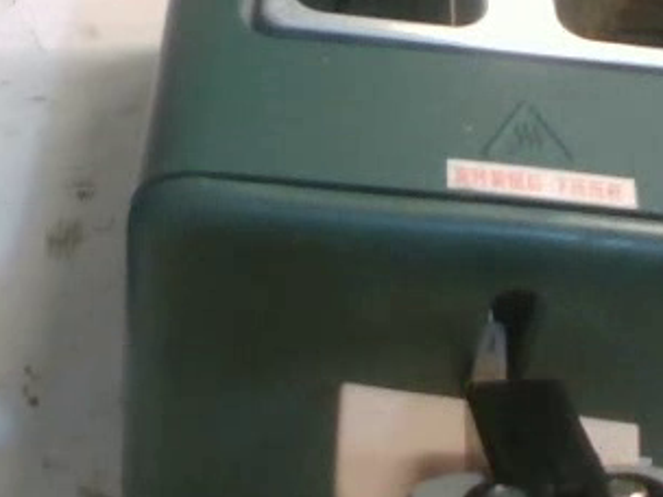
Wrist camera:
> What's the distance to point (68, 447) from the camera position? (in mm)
346
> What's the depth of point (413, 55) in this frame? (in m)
0.229
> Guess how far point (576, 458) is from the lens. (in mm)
154
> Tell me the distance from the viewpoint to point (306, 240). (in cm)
20.7
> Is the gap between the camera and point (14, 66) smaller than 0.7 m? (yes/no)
yes
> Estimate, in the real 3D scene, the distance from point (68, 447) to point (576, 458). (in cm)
21.8
